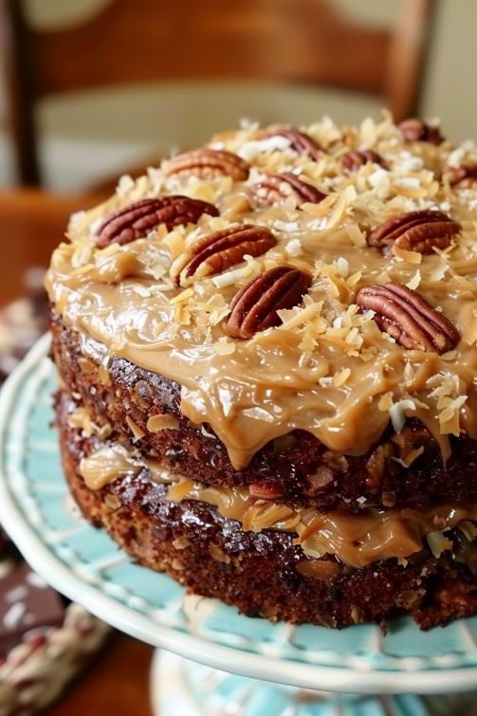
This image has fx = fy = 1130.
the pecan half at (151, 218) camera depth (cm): 31.8
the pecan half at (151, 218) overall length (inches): 1.3
